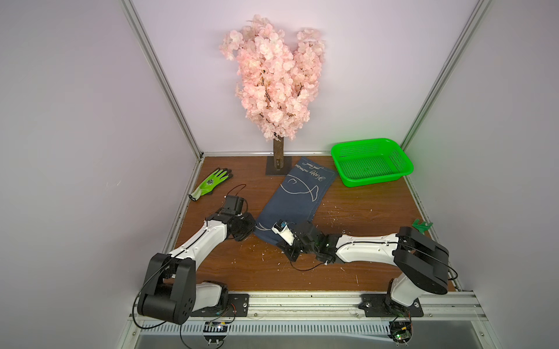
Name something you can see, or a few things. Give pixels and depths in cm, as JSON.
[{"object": "green black work glove", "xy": [221, 174], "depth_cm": 111.5}, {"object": "green plastic basket", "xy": [369, 162], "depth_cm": 119.0}, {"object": "aluminium front rail", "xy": [339, 306], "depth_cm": 76.0}]
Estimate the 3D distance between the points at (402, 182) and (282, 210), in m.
0.653
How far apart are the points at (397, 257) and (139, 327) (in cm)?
53.5
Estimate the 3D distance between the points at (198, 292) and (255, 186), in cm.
61.3
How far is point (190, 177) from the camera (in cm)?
119.5
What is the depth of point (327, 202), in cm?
102.7
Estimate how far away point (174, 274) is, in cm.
46.4
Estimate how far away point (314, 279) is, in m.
0.808
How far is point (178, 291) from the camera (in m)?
0.417
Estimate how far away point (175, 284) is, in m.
0.420
